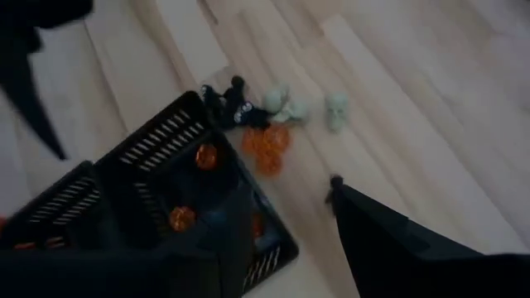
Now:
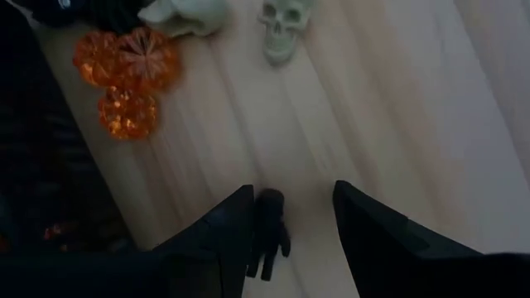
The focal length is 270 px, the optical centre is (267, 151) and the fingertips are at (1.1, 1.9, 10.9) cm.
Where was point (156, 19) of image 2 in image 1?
[281, 120]
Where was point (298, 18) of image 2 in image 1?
[342, 112]
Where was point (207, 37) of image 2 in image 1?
[302, 125]
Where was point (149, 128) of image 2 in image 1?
[278, 168]
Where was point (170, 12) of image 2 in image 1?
[288, 117]
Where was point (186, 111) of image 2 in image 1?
[294, 158]
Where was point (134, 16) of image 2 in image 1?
[268, 120]
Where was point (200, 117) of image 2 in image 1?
[302, 160]
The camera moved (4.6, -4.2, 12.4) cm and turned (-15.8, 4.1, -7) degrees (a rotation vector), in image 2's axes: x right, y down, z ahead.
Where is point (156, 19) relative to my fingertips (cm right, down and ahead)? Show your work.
Same point in image 1: (281, 120)
Lens distortion: small
With the camera's turn undone = (281, 120) rotated by (15.8, -4.1, 7) degrees = (271, 41)
Shift in x = 271 - 156 = 115 px
Pixels from centre = 271 - 267 = 4 px
Depth = (focal length * move right - pixels from centre * move ahead) / shift = (270 * 4.6 - 4 * 12.4) / 115 = (1242 - 49.6) / 115 = 1192.4 / 115 = 10.4 cm
Right of the camera = (x - centre x) * depth / focal length = (156 - 267) * 10.4 / 270 = -4.3 cm
Down from the camera = (y - centre y) * depth / focal length = (19 - 151) * 10.4 / 270 = -5.1 cm
Offset = (right, down, depth) - fingertips = (-4.3, -5.1, 10.4) - (1.1, 1.9, 10.9) = (-5.4, -7.0, -0.5) cm
Between the fingers? no
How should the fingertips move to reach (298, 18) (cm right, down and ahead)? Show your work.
Same point in image 1: (342, 112)
Lens distortion: small
With the camera's turn undone = (342, 112) rotated by (15.8, -4.1, 7) degrees = (336, 42)
Shift in x = 336 - 298 = 38 px
Pixels from centre = 336 - 267 = 69 px
Depth = (focal length * move right - pixels from centre * move ahead) / shift = (270 * 4.6 - 69 * 12.4) / 38 = (1242 - 855.6) / 38 = 386.4 / 38 = 10.2 cm
Right of the camera = (x - centre x) * depth / focal length = (298 - 267) * 10.2 / 270 = 1.2 cm
Down from the camera = (y - centre y) * depth / focal length = (18 - 151) * 10.2 / 270 = -5.0 cm
Offset = (right, down, depth) - fingertips = (1.2, -5.0, 10.2) - (1.1, 1.9, 10.9) = (0.1, -6.9, -0.7) cm
Between the fingers? no
